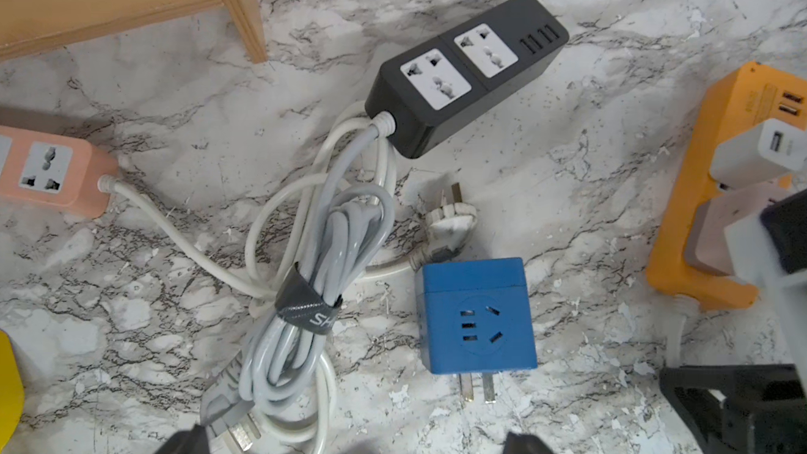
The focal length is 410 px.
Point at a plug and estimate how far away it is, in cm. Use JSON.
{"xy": [762, 151], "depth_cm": 23.5}
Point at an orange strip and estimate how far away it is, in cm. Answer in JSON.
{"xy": [737, 99], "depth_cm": 27.9}
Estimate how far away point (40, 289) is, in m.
0.313
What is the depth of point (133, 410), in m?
0.292
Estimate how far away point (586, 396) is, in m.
0.278
